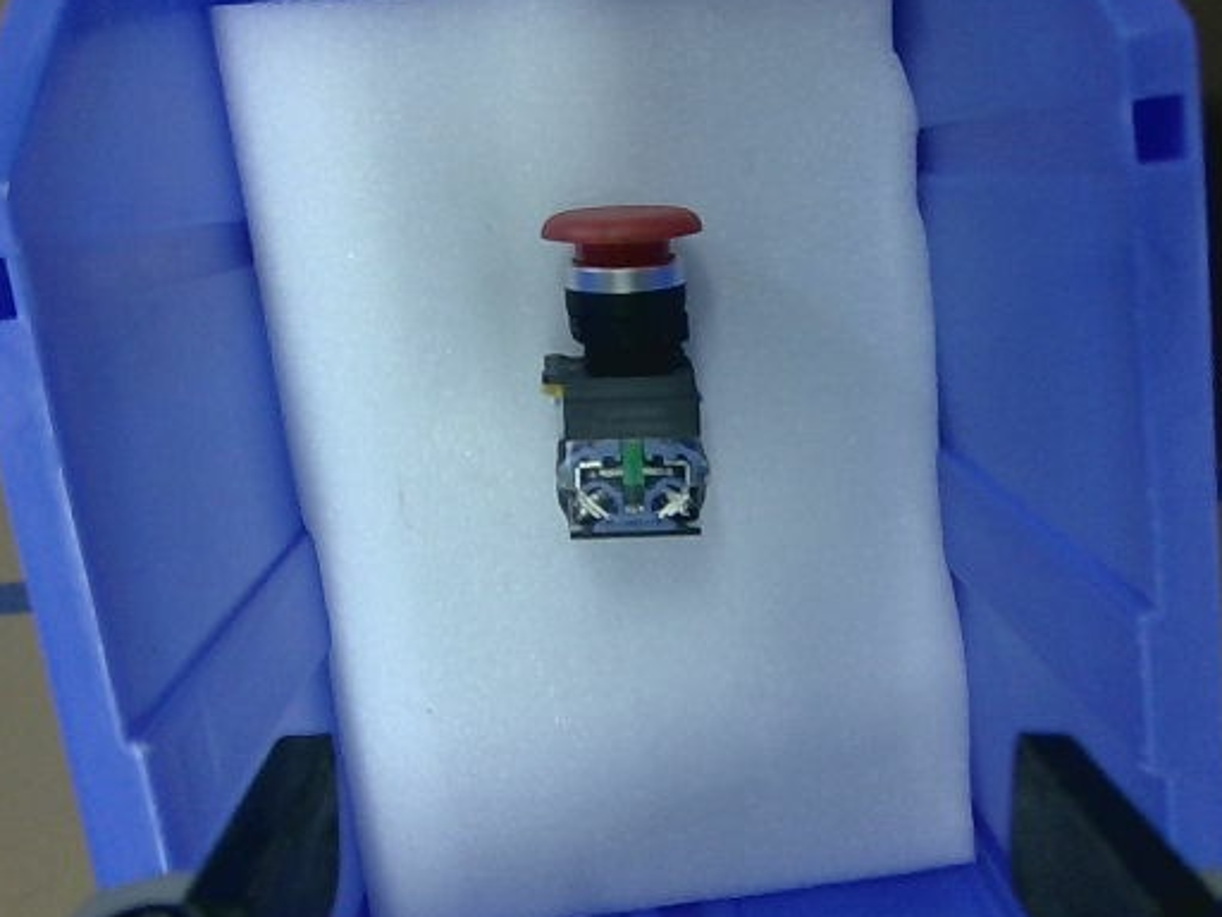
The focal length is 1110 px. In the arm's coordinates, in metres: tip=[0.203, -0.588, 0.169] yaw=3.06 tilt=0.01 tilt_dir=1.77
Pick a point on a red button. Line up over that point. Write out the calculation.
Red button: at (609, 235)
Where the gripper would land: (652, 542)
Error right in the picture ≈ -0.009 m
Error up in the picture ≈ 0.074 m
Picture right, in the arm's axes = (cos(yaw), sin(yaw)) = (cos(3.06), sin(3.06)) = (-0.997, 0.082)
Picture up, in the arm's axes = (-sin(yaw), cos(yaw)) = (-0.082, -0.997)
Move = error right × picture right + error up × picture up = -0.009 × (-0.997, 0.082) + 0.074 × (-0.082, -0.997) = (0.003, -0.075) m
Goal = tip + move = (0.203, -0.588) + (0.003, -0.075) = (0.206, -0.663) m
Length of the move = √(0.003² + (-0.075)²) = 0.075 m
Lined up to begin with (within 0.02 m)? 0.075 ≥ 0.02, so no
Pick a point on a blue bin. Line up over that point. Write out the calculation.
Blue bin: at (91, 204)
Where the gripper would land: (652, 542)
Error right in the picture ≈ -0.107 m
Error up in the picture ≈ 0.082 m
Picture right, in the arm's axes = (cos(yaw), sin(yaw)) = (cos(3.06), sin(3.06)) = (-0.997, 0.082)
Picture up, in the arm's axes = (-sin(yaw), cos(yaw)) = (-0.082, -0.997)
Move = error right × picture right + error up × picture up = -0.107 × (-0.997, 0.082) + 0.082 × (-0.082, -0.997) = (0.100, -0.091) m
Goal = tip + move = (0.203, -0.588) + (0.100, -0.091) = (0.303, -0.679) m
Length of the move = √(0.100² + (-0.091)²) = 0.135 m
Lined up to begin with (within 0.02 m)? 0.135 ≥ 0.02, so no
